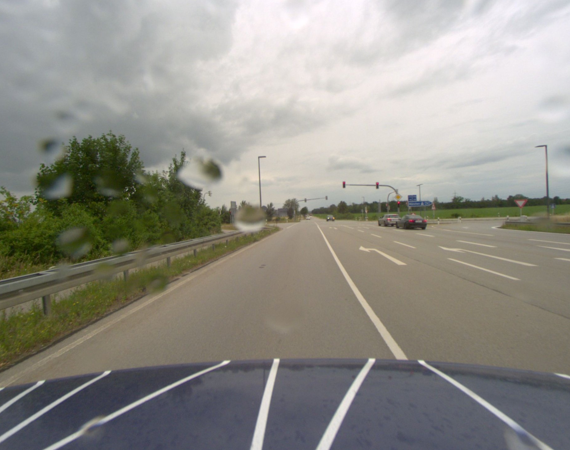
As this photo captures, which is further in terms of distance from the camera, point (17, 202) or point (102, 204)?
point (102, 204)

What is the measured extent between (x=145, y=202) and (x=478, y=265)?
15324 mm

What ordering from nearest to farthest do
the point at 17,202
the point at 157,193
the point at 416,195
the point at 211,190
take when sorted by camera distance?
the point at 17,202, the point at 157,193, the point at 416,195, the point at 211,190

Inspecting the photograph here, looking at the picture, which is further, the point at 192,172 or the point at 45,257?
the point at 192,172

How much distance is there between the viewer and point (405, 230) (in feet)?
85.5

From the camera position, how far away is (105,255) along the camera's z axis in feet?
36.1

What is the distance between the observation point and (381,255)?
11163 millimetres

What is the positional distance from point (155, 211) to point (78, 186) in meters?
4.04

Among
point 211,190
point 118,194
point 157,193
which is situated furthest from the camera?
point 211,190

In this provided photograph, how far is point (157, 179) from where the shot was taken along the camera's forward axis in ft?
58.8

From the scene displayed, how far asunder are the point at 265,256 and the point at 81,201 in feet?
31.1

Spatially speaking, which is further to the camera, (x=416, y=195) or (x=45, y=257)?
(x=416, y=195)

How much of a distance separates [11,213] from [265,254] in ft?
29.3

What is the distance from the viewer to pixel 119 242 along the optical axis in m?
12.0

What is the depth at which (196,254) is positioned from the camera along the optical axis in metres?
10.2

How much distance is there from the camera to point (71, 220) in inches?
400

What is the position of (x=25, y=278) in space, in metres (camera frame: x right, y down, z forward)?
(-6.72, 1.38, 7.14)

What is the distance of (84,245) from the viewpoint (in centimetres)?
1030

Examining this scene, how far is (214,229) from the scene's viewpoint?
25.4 metres

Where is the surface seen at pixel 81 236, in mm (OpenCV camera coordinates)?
(-7435, 418, 10070)

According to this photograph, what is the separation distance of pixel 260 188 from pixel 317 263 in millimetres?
17239

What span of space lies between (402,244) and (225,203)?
63.4 metres

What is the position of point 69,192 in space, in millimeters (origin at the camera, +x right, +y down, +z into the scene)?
(-9841, -1455, 12548)
